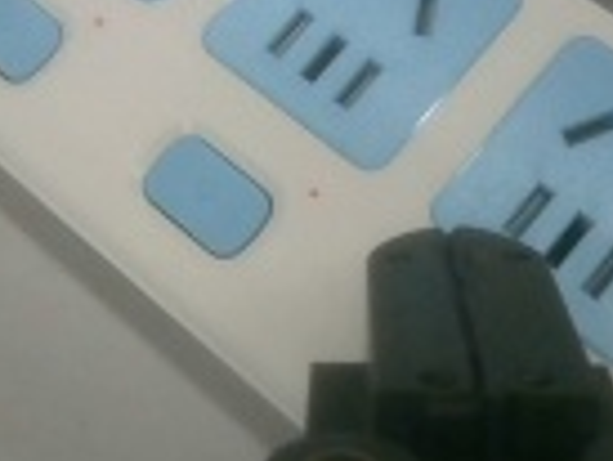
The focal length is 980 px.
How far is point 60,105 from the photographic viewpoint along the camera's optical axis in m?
0.143

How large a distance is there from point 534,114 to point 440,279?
4.5 cm

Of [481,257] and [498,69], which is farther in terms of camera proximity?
[498,69]

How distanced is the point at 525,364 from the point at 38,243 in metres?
0.110

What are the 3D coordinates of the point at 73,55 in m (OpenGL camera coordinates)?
(-0.034, 0.025, -0.144)

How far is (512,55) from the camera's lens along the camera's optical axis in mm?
132

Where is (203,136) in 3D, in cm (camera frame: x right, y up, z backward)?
(-1.4, 1.3, -13.7)

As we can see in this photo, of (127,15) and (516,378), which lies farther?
(127,15)

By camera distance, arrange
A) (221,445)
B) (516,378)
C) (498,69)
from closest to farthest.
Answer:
(516,378), (498,69), (221,445)

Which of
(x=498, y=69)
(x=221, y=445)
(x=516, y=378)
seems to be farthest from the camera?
(x=221, y=445)

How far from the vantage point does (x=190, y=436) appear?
157 millimetres

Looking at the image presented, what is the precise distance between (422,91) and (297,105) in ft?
0.057

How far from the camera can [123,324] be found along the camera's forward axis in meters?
0.164

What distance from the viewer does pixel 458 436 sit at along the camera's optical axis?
0.077 meters

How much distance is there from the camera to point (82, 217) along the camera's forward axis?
0.453 feet

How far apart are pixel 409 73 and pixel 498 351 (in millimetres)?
61

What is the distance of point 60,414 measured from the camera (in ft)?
0.531

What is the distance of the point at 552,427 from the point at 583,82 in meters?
0.066

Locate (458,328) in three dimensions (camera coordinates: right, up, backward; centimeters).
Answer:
(1.4, -0.9, -8.6)

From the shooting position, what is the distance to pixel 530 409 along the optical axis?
7.7cm

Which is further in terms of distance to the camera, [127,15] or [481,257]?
[127,15]

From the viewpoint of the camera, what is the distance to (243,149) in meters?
0.136

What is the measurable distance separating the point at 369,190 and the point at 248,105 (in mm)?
21
